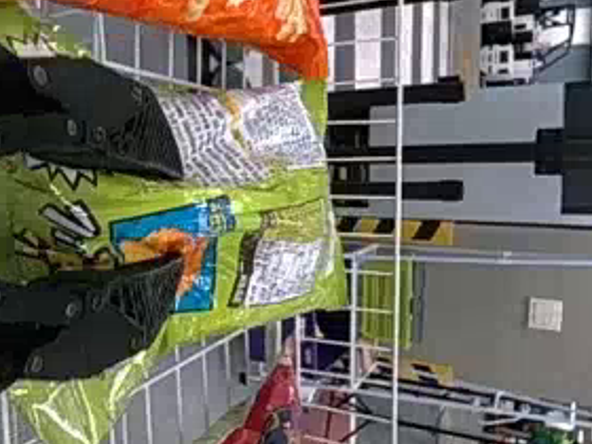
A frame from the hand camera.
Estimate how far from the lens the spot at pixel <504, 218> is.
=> 6.0 ft.
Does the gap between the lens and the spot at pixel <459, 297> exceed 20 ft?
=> Nope.
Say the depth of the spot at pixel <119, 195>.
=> 0.5 ft.
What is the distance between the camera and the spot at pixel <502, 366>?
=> 6.1 ft.
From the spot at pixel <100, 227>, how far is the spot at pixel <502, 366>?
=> 6.6 ft.
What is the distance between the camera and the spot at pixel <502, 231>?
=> 6.1 ft.
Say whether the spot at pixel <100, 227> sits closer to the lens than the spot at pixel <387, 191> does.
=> Yep.
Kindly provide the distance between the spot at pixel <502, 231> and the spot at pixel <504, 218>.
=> 0.2 ft.
